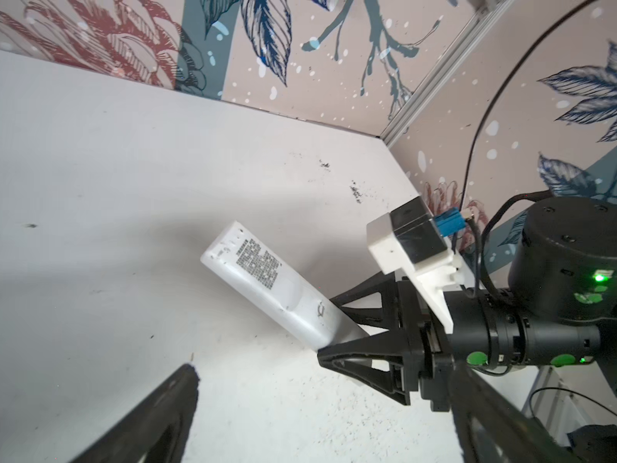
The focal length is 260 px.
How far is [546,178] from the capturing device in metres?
0.565

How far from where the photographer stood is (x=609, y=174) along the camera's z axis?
488 mm

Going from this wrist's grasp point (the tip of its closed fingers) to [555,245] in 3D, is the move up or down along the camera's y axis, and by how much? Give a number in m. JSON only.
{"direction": "up", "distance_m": 0.041}

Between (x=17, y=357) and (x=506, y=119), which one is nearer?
(x=17, y=357)

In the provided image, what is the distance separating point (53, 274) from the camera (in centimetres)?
25.2

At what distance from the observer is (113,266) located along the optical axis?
27.8cm

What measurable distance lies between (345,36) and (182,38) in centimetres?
33.3

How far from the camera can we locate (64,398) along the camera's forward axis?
0.214 m

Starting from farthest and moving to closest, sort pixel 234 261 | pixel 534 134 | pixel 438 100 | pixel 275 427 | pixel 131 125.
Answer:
pixel 438 100 > pixel 534 134 > pixel 131 125 > pixel 275 427 > pixel 234 261

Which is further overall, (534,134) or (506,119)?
(506,119)

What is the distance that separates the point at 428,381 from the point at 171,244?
11.61 inches

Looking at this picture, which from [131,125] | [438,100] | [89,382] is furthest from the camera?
[438,100]

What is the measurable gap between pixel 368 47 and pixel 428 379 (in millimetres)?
666

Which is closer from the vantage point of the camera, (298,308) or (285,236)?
(298,308)

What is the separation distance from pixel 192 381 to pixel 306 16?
1.987ft

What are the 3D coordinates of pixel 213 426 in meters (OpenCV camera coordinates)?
(-0.087, 0.167, 0.247)

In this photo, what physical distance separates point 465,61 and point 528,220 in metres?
0.734

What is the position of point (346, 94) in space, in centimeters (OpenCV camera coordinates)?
(10.5, -34.6, 69.2)

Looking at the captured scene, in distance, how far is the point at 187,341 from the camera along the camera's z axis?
273mm

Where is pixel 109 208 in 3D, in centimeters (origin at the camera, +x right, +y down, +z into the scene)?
(-22.4, -2.4, 30.7)

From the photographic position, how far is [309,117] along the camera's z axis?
2.290ft

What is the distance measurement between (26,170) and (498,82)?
2.938 feet

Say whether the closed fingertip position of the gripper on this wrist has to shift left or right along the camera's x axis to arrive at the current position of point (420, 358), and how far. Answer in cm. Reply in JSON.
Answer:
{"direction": "right", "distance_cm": 7.4}

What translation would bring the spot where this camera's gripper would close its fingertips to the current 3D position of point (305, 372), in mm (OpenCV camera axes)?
(-7, 108, 219)

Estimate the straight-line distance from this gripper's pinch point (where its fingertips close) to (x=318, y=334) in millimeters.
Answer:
131

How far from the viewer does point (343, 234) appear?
48.6 centimetres

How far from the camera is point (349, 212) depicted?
534 millimetres
